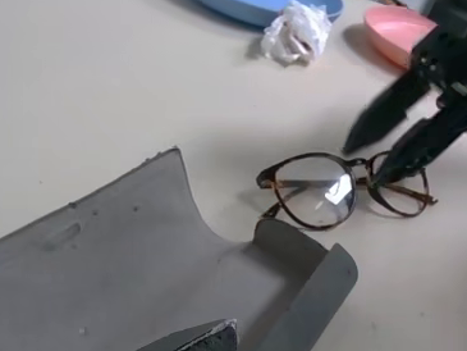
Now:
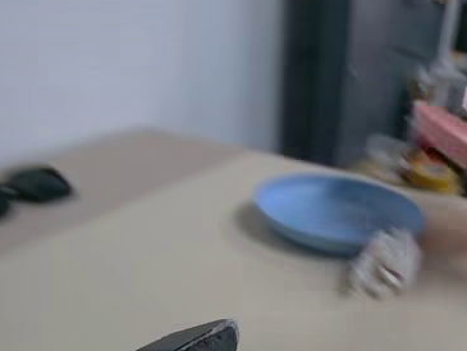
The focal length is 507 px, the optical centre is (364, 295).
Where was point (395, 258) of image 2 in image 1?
[308, 29]
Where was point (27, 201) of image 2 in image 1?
out of view
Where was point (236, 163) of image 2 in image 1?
out of view
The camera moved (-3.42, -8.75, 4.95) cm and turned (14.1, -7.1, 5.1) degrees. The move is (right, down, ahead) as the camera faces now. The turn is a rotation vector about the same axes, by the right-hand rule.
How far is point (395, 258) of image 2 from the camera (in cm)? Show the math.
In image 1: (308, 29)
Lens distortion: small
Without the rotation = (308, 29) rotated by (-14.1, 7.1, -5.1) degrees = (357, 176)
Disparity in y = 176 - 258 = -82 px
Pixels from centre = 176 - 295 = -119 px
Depth = (focal length * move down - pixels from centre * move ahead) / disparity = (507 * (-8.75) - (-119) * 4.95) / (-82) = (-4436.25 - (-589.05)) / (-82) = -3847.2 / (-82) = 46.9 cm
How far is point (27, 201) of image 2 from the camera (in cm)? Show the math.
In image 1: out of view, so can't triangulate
Depth ~ 52.7 cm
